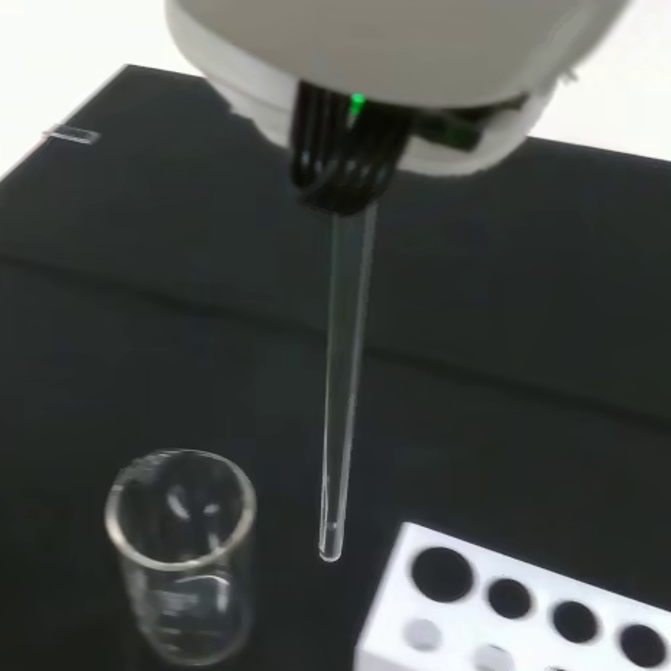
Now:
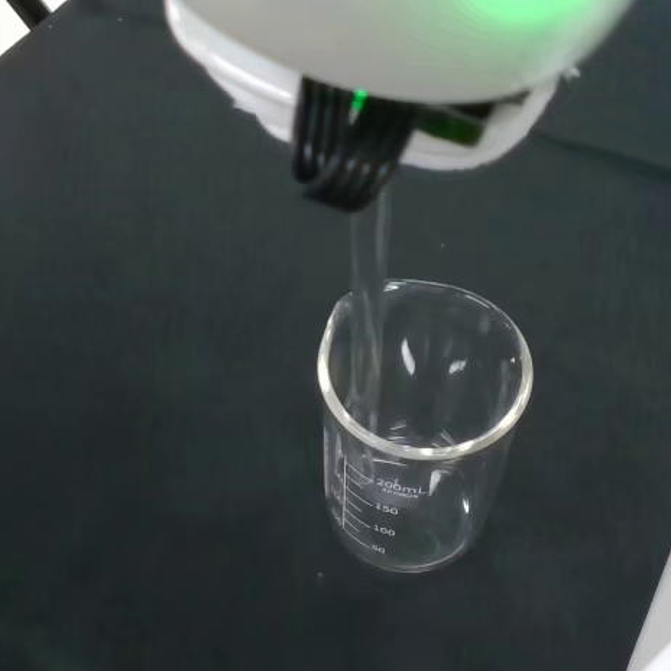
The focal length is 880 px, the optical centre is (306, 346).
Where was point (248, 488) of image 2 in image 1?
[74, 618]
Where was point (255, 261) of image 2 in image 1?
[80, 442]
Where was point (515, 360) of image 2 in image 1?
[238, 499]
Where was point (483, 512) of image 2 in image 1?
[243, 612]
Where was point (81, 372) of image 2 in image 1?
out of view
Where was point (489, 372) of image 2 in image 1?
[228, 509]
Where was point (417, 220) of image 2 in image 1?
[205, 400]
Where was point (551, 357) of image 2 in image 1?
[302, 494]
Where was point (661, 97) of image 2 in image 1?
[384, 294]
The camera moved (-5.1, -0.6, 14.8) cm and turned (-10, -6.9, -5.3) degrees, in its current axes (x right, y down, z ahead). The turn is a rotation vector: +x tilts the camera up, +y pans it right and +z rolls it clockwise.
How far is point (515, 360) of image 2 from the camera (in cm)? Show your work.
Same point in image 1: (238, 499)
Lens distortion: small
Without the rotation = (238, 499) rotated by (10, 6.9, 5.3) degrees = (338, 342)
Parallax in x = 338 - 515 = -177 px
Pixels from centre = 338 - 306 = 32 px
Depth = (focal length × move right - pixels from centre × move ahead) / parallax = (880 × (-5.1) - 32 × 14.8) / (-177) = (-4488 - 473.6) / (-177) = -4961.6 / (-177) = 28.0 cm
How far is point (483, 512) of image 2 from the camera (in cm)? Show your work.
Same point in image 1: (243, 612)
Lens distortion: small
Without the rotation = (243, 612) rotated by (10, 6.9, 5.3) degrees = (333, 449)
Parallax in x = 333 - 483 = -150 px
Pixels from centre = 333 - 306 = 27 px
Depth = (focal length × move right - pixels from centre × move ahead) / parallax = (880 × (-5.1) - 27 × 14.8) / (-150) = (-4488 - 399.6) / (-150) = -4887.6 / (-150) = 32.6 cm
